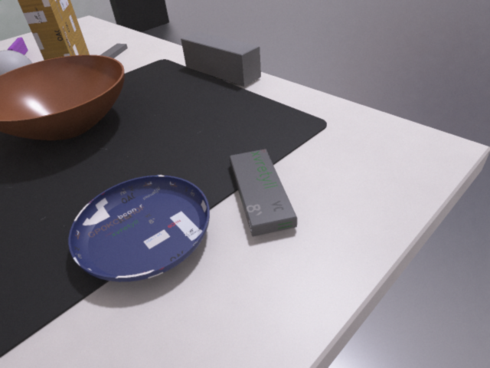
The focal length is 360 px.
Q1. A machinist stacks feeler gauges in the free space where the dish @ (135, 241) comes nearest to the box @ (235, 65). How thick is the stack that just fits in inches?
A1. 7.4

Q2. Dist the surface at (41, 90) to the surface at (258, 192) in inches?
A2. 11.7

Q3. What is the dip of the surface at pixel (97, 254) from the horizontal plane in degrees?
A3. 0

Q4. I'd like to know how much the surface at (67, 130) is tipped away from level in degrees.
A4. 44

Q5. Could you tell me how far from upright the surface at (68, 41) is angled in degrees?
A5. 1

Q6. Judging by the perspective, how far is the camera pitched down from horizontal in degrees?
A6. 40

